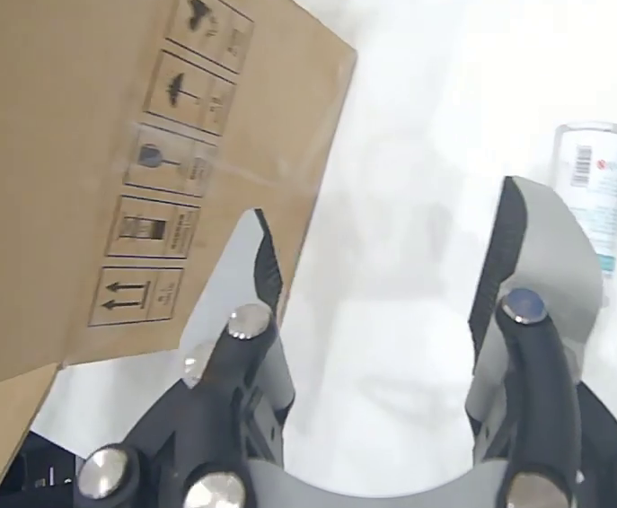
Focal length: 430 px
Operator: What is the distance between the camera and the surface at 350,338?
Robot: 32.9 cm
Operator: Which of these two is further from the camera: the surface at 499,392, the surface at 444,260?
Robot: The surface at 444,260
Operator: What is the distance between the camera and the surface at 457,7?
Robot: 27.6 cm
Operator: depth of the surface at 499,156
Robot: 25.7 cm
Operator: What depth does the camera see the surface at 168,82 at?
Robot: 22.7 cm
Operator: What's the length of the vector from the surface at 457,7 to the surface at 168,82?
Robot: 19.9 cm
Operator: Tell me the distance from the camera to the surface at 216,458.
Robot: 7.0 cm
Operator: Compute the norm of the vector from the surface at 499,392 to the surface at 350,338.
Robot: 25.6 cm
